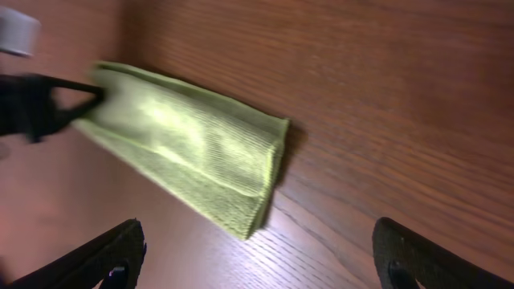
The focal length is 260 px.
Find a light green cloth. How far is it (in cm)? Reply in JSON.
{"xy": [197, 140], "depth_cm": 25.9}
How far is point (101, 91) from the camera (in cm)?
34.0
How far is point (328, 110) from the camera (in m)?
0.210
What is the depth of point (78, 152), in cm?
39.4
